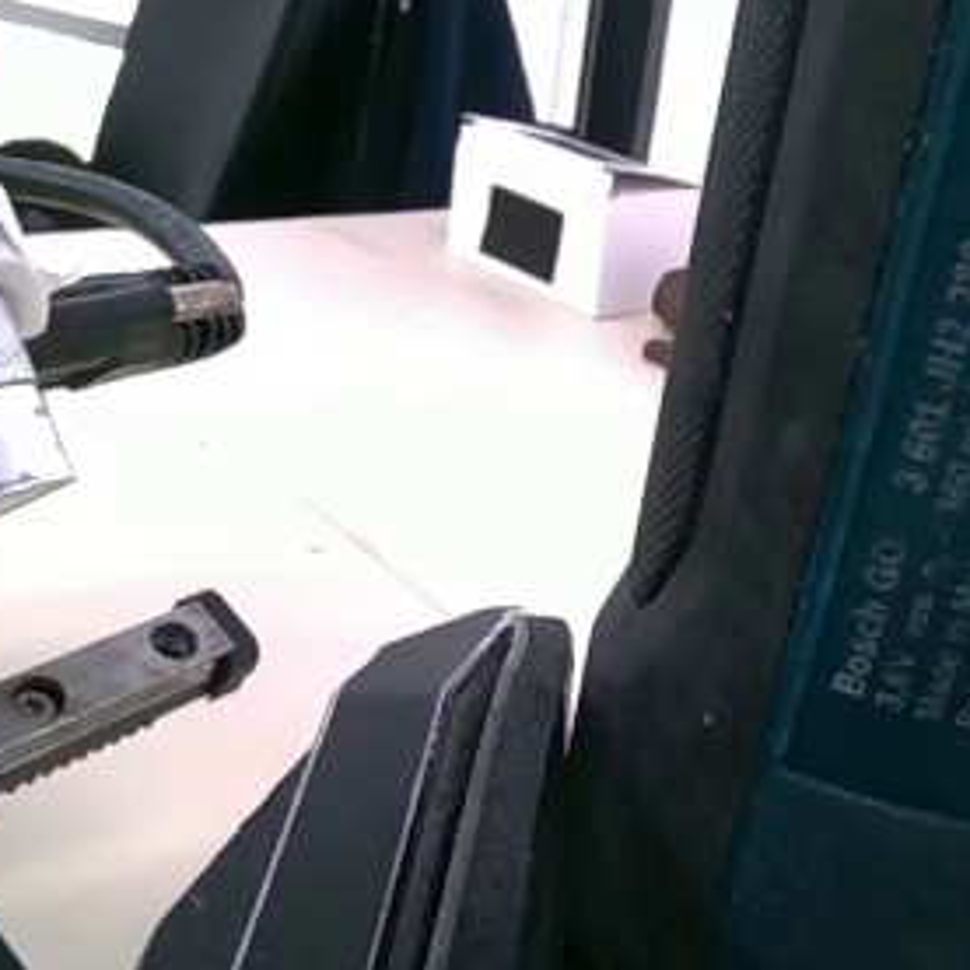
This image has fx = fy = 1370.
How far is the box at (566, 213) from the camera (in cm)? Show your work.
Real size ≈ 7.9 cm
Endpoints: (535, 291), (593, 148)
Size in the image = sqrt((593 - 535)^2 + (291 - 148)^2) = 154 px
Depth = focal length * real size / size in the image = 1370 * 7.9 / 154 = 70.3 cm
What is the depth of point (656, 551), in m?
0.075
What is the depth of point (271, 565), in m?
0.410
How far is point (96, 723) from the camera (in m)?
0.164
